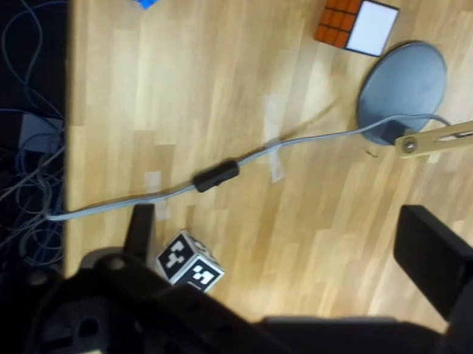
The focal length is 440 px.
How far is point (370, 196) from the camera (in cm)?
69.3
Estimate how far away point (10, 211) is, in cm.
126.1
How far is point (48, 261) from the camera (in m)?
1.38
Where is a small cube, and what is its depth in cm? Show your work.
Pixel: (357, 20)
Opposite edges: (322, 13), (389, 34)
Apparent span = sqrt((389 - 322)^2 + (34 - 13)^2) = 70 px
Actual span ≈ 7.7 cm
Depth = focal length * actual span / apparent span = 440 * 7.7 / 70 = 48.4 cm
